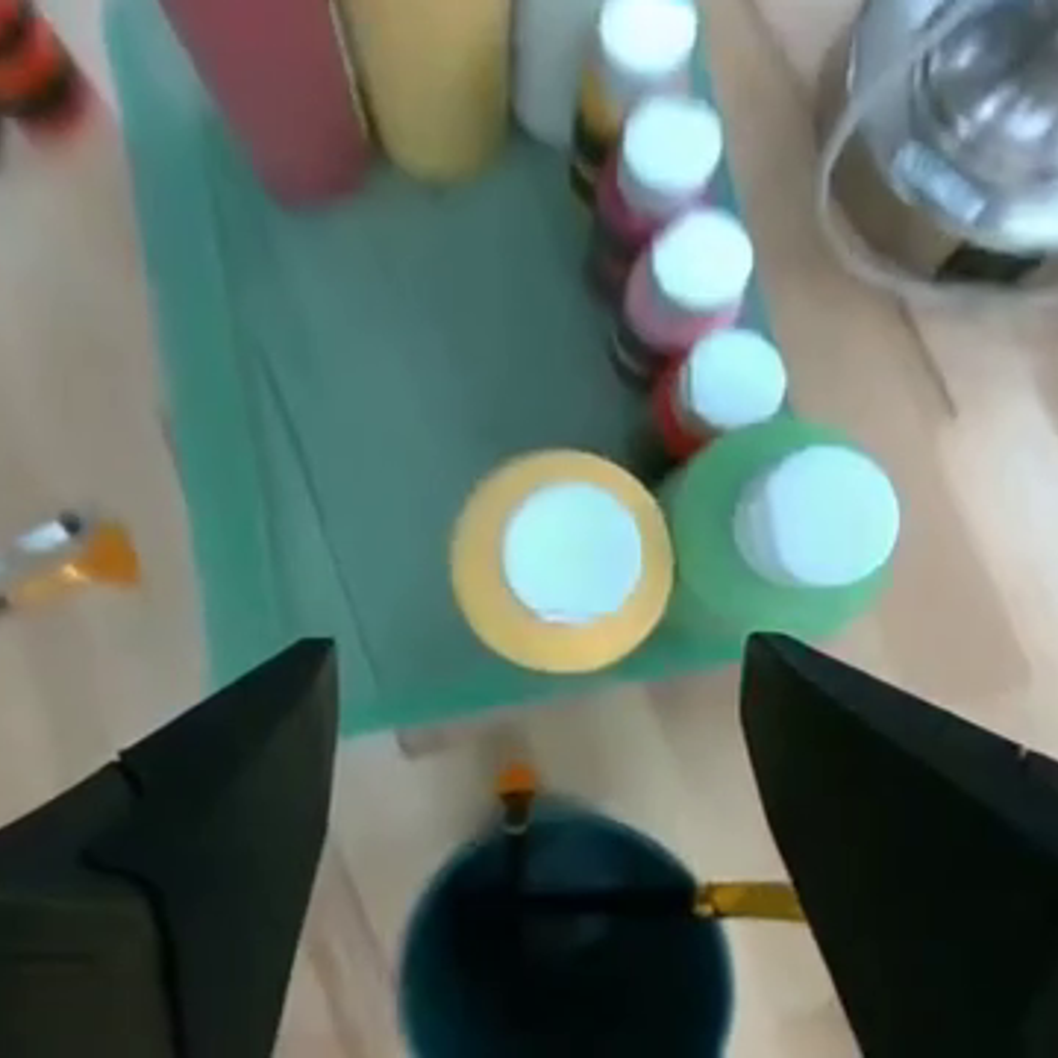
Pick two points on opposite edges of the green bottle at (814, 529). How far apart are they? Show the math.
Real size: about 4.6 cm
Edge pixels: (671, 529), (897, 529)
Size in pixels = 897 - 671 = 226 px
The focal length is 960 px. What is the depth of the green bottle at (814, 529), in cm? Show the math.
Distance = focal length * real size / size in pixels = 960 * 4.6 / 226 = 19.5 cm
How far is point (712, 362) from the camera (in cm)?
25.0
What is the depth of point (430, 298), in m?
0.358
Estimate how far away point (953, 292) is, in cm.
34.5
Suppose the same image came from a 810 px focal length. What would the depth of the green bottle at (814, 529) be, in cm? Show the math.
Distance = focal length * real size / size in pixels = 810 * 4.6 / 226 = 16.5 cm
